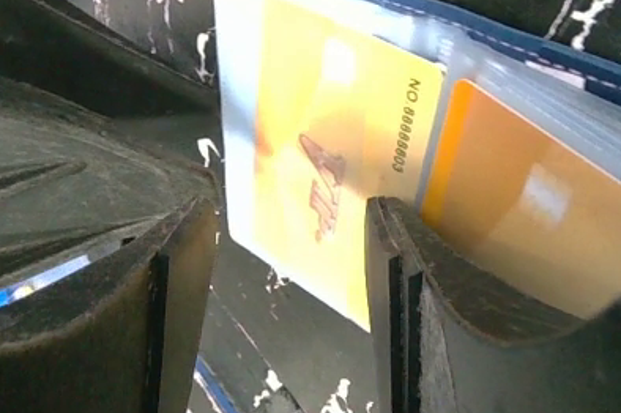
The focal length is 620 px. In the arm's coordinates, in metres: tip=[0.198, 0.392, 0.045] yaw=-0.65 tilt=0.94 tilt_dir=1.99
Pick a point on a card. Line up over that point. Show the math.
Card: pixel (347, 103)
Spot straight below the gripper: (340, 182)
Gap right in the picture ≈ 0.001 m
Gap up in the picture ≈ 0.023 m
Picture right, in the arm's axes = (cos(yaw), sin(yaw)) = (cos(-0.65), sin(-0.65)) = (0.796, -0.605)
Picture up, in the arm's axes = (-sin(yaw), cos(yaw)) = (0.605, 0.796)
Move = gap right · picture right + gap up · picture up = 0.001 · (0.796, -0.605) + 0.023 · (0.605, 0.796) = (0.015, 0.018) m
Target = tip + move = (0.198, 0.392) + (0.015, 0.018) = (0.213, 0.410) m
Length of the move = √(0.015² + 0.018²) = 0.023 m
Lined up before moving (within 0.02 m)? 0.023 ≥ 0.02, so no
